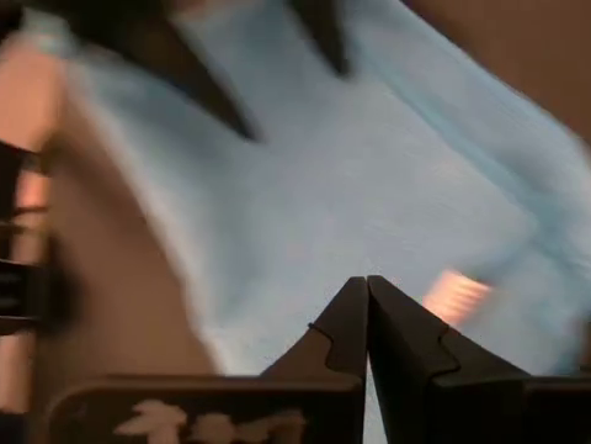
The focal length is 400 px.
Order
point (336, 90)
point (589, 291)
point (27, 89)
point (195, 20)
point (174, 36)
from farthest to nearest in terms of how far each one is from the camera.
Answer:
point (27, 89) > point (195, 20) > point (336, 90) > point (174, 36) > point (589, 291)

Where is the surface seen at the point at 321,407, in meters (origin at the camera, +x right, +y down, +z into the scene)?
(0.002, 0.016, 0.035)

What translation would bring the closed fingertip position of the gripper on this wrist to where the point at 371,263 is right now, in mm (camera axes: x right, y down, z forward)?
(13, -2, 58)

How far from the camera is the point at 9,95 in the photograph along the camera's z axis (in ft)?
1.60

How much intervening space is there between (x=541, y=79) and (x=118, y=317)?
0.829 ft

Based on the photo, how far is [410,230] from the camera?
160mm

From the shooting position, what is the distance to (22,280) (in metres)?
0.30

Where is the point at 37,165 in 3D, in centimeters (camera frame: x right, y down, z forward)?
(-23.6, -5.1, 38.2)

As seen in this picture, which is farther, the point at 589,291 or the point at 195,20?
the point at 195,20

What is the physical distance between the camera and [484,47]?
6.55 inches

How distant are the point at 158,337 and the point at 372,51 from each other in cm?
18.9

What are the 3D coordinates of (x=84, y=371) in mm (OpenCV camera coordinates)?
(-129, 92, 252)

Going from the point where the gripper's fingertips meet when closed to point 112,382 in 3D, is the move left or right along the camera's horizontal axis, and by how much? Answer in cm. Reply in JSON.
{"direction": "left", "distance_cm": 3.5}

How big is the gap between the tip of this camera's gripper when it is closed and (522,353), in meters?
0.06

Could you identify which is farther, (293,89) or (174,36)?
(293,89)

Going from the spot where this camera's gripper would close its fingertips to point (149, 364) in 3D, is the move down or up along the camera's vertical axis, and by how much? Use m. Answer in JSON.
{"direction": "down", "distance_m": 0.058}

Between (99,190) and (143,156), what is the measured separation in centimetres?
5.0

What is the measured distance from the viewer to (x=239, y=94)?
248 millimetres

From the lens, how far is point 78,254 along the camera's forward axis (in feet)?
0.97

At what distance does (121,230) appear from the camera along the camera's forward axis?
0.28 metres

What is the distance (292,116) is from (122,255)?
0.470 feet

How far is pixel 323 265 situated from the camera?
0.18 meters

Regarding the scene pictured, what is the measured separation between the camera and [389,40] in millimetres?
195

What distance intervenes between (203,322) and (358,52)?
16.0cm

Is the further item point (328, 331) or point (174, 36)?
point (174, 36)

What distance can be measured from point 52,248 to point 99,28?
21.7 centimetres

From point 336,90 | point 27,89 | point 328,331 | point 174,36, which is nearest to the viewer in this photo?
point 328,331
